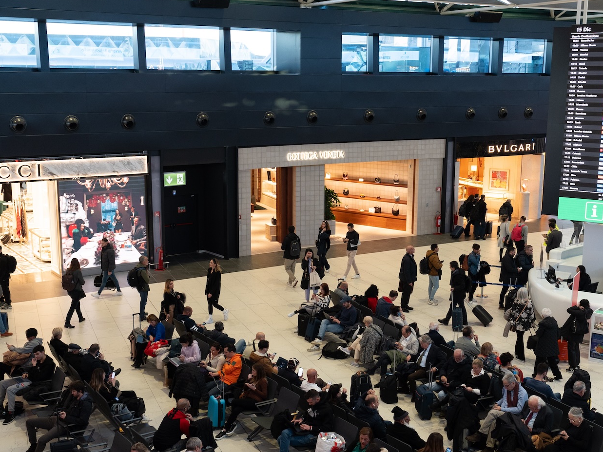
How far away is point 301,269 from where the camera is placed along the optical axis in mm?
20885

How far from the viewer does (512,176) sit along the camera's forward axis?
30.9 meters

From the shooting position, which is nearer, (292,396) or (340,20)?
(292,396)

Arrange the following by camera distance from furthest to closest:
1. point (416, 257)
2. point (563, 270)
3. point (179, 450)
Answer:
point (416, 257)
point (563, 270)
point (179, 450)

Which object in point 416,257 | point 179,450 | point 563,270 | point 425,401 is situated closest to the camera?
point 179,450

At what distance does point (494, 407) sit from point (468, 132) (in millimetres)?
17609

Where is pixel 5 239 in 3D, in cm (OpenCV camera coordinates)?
(-915, 42, 2374)

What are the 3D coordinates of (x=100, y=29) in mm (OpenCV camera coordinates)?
(-5286, -5160, 20354)

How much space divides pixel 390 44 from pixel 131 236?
10.6m

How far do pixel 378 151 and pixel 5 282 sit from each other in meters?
12.6

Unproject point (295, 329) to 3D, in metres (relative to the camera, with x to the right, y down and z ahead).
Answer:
(-0.12, 2.21, 16.36)

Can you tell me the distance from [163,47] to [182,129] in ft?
7.47

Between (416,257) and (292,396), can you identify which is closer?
(292,396)

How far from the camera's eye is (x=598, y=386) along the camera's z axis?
13409 millimetres

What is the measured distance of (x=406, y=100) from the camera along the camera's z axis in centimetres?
2540

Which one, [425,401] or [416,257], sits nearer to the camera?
[425,401]

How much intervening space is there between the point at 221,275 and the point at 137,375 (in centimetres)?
442

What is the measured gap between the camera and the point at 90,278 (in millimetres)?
20863

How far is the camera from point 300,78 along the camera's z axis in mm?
23286

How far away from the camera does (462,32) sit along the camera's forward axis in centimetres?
2645

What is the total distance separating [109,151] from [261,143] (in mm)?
4617

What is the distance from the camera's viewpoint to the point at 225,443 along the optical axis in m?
11.2

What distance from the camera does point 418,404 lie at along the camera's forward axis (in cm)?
1203
